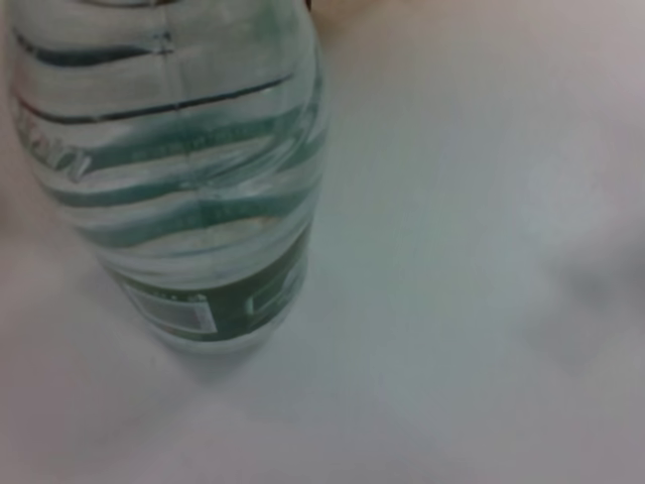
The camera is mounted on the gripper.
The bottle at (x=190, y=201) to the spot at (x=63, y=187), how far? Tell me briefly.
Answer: Around 2.3 centimetres.
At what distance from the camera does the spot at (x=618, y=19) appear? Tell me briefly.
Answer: Its depth is about 28.3 centimetres.
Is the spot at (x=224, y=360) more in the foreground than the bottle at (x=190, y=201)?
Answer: No.
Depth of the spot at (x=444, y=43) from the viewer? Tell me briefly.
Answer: It's 27.0 centimetres away.
